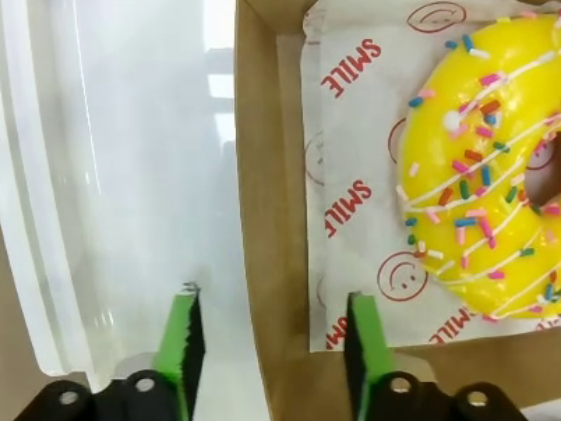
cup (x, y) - Not found
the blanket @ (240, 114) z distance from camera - Blanket not visible
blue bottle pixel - Not in this picture
